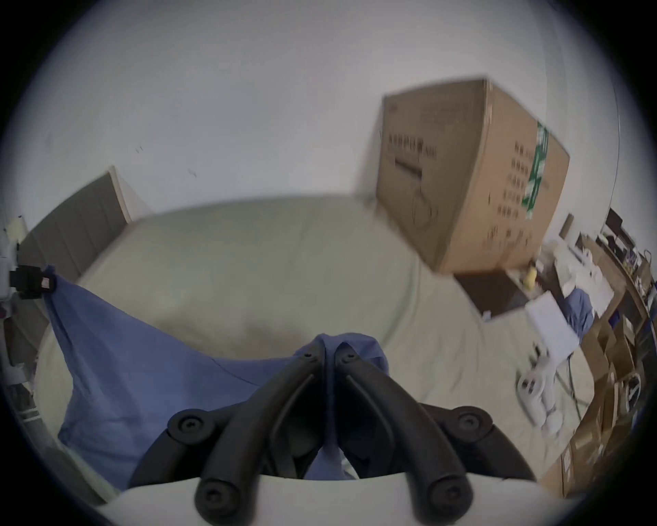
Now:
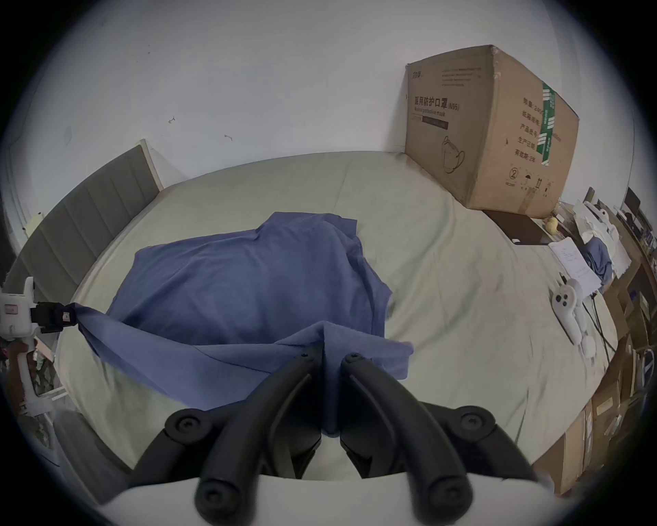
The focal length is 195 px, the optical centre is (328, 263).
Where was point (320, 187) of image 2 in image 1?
[274, 250]
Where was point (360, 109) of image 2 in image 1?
[329, 148]
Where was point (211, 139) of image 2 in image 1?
[176, 174]
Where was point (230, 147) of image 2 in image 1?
[195, 184]
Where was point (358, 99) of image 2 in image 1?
[328, 137]
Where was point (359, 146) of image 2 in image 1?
[327, 188]
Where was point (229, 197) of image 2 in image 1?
[183, 252]
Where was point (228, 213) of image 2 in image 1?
[178, 277]
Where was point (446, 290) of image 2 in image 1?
hidden
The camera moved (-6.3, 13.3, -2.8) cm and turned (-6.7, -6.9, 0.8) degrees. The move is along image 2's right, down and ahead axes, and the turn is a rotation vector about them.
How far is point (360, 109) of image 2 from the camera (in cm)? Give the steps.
Same point in image 1: (329, 148)
Lens distortion: too large to triangulate
Depth by eye ≈ 74.2 cm
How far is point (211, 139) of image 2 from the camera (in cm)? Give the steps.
Same point in image 1: (176, 174)
Lens distortion: too large to triangulate
Depth by eye ≈ 78.7 cm
